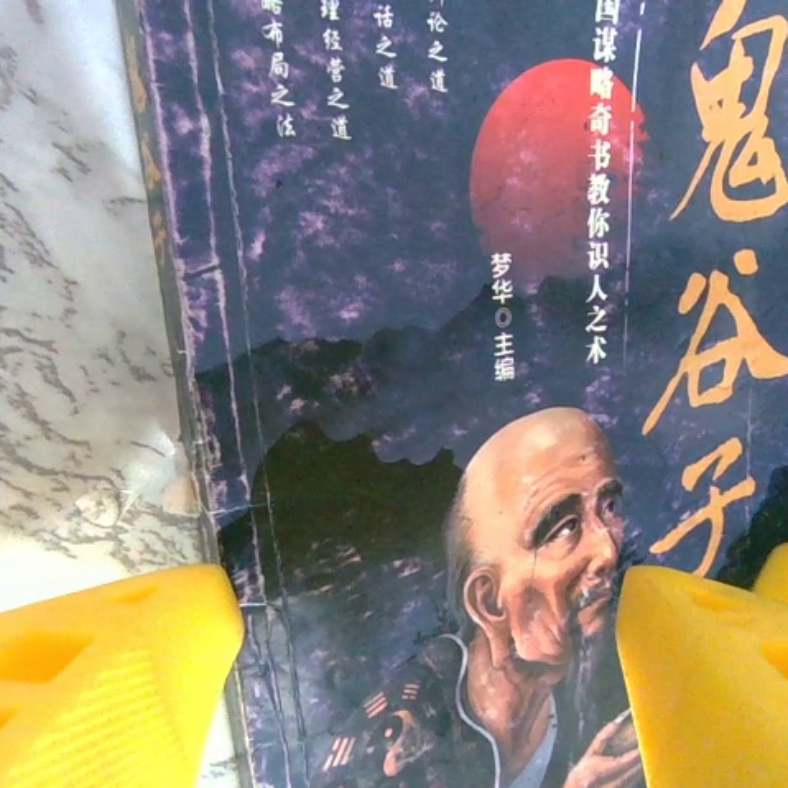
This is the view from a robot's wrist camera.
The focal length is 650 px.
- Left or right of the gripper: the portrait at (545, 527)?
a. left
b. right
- b.
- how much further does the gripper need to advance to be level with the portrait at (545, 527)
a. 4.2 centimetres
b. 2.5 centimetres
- b.
